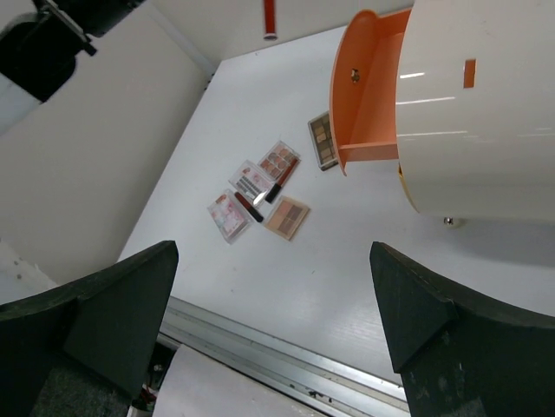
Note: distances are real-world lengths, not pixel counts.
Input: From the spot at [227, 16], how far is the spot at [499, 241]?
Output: 0.841 metres
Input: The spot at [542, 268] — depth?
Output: 0.377 metres
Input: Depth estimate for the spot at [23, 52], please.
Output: 0.307 metres
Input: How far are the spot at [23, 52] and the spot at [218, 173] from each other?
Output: 0.491 metres
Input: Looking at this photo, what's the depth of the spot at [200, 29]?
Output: 0.975 metres
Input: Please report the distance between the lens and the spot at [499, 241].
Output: 0.412 metres
